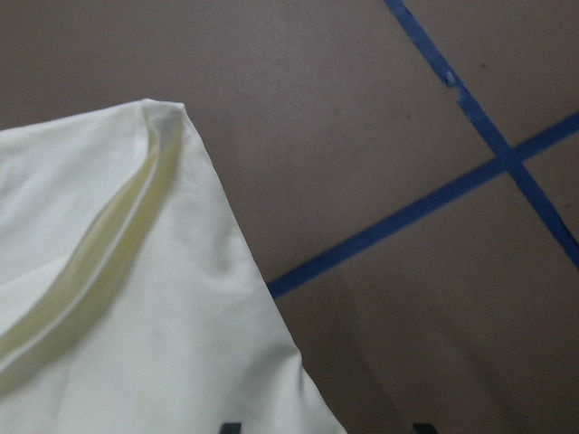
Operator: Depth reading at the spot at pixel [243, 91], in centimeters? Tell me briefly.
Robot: Approximately 26.5cm.
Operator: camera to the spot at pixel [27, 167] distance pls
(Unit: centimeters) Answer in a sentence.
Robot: Its depth is about 26.2cm.
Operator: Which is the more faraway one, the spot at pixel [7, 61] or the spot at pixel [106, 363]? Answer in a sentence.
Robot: The spot at pixel [7, 61] is further.
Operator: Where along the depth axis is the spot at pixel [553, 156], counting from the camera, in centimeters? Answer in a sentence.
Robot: It's about 23.3cm away.
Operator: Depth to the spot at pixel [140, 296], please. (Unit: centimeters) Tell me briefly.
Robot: Depth: 23.5cm.
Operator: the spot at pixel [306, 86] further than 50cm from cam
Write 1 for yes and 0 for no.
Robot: 0
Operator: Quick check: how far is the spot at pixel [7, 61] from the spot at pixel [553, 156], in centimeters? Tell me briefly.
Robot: Around 35.8cm, point to point.
